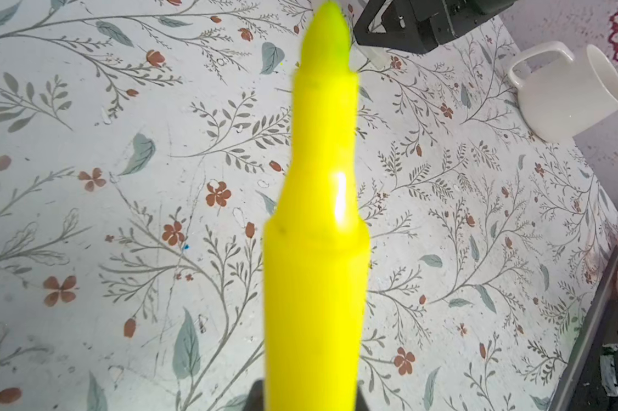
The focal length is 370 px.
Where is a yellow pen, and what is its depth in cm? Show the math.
Pixel: (315, 243)
Endpoints: (264, 261), (368, 261)
Span in the image = 368 - 264 = 104 px
Real span ≈ 1.5 cm
Depth = focal length * real span / span in the image = 370 * 1.5 / 104 = 5.3 cm
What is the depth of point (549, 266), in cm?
39.8
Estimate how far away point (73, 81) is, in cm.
21.0
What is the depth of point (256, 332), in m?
0.215
